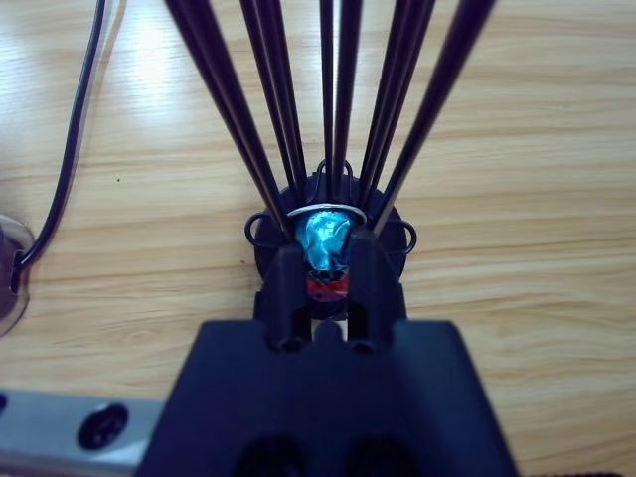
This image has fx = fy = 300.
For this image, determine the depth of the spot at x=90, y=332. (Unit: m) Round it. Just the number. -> 0.20
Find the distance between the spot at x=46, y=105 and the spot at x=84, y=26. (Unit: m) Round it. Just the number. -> 0.09
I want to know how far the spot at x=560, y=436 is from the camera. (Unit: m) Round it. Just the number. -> 0.19
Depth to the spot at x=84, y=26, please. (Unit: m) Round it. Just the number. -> 0.27
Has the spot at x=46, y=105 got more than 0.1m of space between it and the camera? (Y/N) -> Y
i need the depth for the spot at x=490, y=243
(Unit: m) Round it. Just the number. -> 0.23
